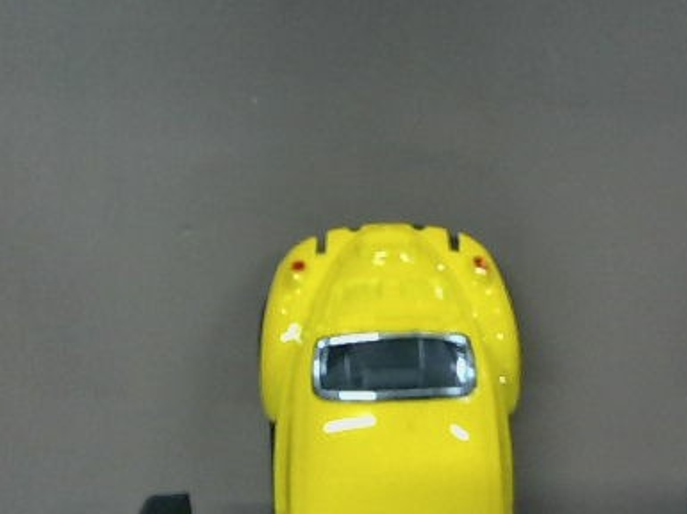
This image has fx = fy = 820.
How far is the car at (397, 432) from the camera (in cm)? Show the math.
Actual size: about 4.0 cm
Edges: (272, 432), (509, 432)
Size in pixels = 509 - 272 = 237 px
Distance from the camera = focal length * actual size / size in pixels = 820 * 4.0 / 237 = 13.8 cm
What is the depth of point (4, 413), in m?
0.17
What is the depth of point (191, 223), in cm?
16.4
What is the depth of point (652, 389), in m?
0.17
